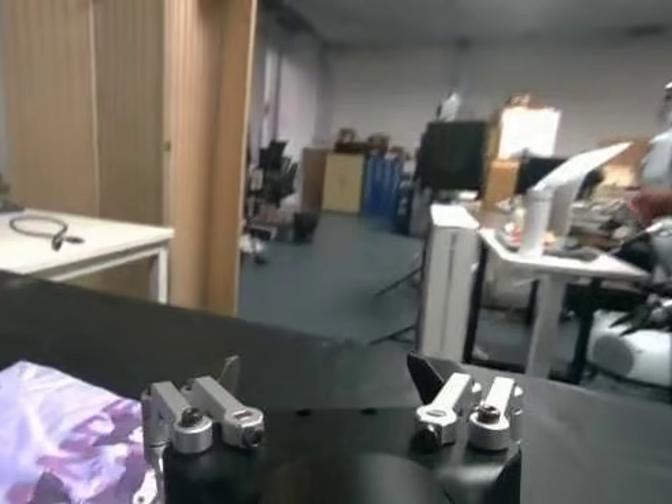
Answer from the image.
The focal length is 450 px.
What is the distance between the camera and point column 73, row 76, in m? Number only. 2.169
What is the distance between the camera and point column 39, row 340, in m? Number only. 0.431
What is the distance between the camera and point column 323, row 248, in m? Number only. 3.182
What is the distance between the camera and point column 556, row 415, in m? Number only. 0.403
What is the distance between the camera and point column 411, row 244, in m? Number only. 3.441
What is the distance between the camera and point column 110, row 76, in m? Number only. 2.118
